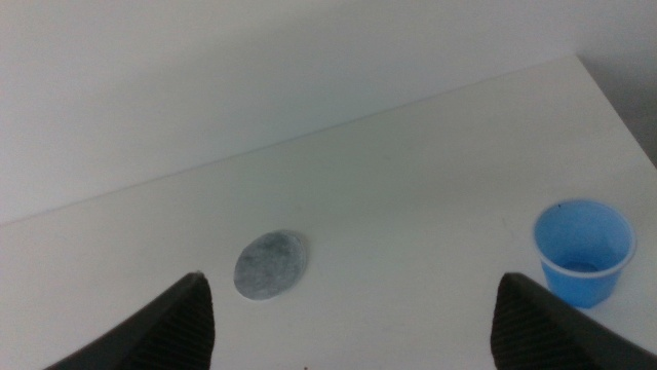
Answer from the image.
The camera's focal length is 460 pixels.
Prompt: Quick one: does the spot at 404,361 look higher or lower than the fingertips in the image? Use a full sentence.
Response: In the image, the spot at 404,361 appears lower than the fingertips.

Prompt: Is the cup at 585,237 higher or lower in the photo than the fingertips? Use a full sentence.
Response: The cup at 585,237 is higher in the photo.

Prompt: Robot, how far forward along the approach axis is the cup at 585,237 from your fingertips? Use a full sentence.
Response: The forward distance from the fingertips along the gripper's axis to the cup at 585,237 is 250 millimeters.

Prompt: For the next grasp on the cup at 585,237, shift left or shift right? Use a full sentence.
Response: The lateral correction needed for the cup at 585,237 is to the right.

